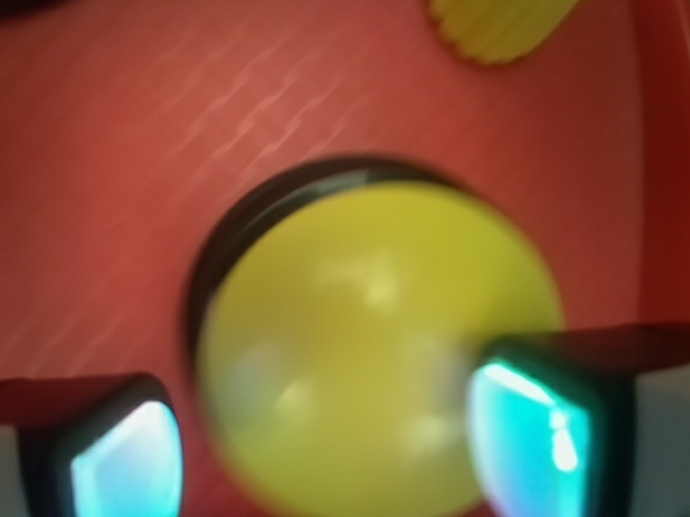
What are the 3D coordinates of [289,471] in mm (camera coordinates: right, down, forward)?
(-10, 37, 67)

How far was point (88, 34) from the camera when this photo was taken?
0.083 meters

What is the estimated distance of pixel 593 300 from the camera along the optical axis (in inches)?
4.64

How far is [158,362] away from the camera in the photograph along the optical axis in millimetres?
93

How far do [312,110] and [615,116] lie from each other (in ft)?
0.299

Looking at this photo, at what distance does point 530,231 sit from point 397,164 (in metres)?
0.046

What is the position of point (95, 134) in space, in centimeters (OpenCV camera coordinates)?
(-5.8, -2.9, 8.5)

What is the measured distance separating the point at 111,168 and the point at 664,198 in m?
0.151

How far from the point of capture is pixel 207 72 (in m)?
0.089

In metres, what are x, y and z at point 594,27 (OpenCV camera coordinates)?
(0.074, -0.068, 0.110)

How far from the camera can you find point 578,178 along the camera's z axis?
0.371 ft

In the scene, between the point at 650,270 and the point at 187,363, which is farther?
the point at 650,270

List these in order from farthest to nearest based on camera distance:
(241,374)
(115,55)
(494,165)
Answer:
1. (494,165)
2. (115,55)
3. (241,374)

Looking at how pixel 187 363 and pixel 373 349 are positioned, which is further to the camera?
pixel 187 363

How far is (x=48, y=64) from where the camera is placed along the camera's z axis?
0.267 feet

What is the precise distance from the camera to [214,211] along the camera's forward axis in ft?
0.304

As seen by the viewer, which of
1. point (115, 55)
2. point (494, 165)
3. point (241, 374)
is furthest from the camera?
point (494, 165)

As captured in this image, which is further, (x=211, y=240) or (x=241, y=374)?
(x=211, y=240)

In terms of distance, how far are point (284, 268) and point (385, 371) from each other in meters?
0.025

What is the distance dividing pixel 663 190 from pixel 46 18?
170 mm

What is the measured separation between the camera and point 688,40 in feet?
0.333

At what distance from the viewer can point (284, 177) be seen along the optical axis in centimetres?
9.2

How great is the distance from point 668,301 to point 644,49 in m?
0.077
